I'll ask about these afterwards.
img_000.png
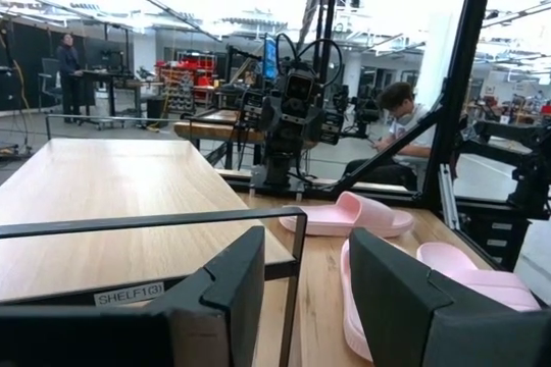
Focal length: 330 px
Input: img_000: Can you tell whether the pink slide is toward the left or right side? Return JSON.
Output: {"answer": "right"}
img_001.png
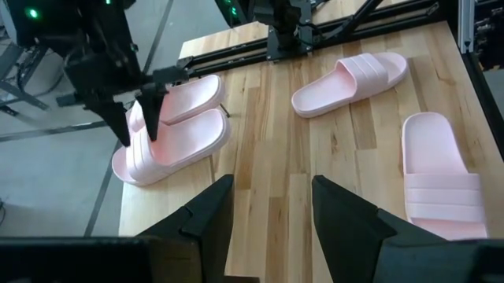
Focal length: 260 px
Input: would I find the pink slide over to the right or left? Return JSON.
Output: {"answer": "right"}
